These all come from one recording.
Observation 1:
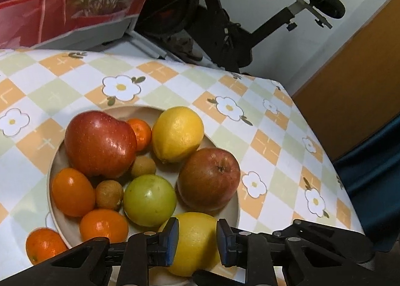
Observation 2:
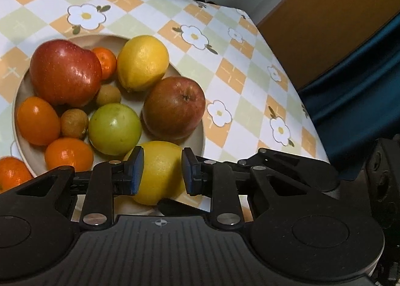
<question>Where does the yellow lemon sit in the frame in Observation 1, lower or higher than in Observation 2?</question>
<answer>Lower</answer>
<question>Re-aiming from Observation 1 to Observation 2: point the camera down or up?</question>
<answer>Down</answer>
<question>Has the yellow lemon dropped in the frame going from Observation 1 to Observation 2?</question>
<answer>No</answer>
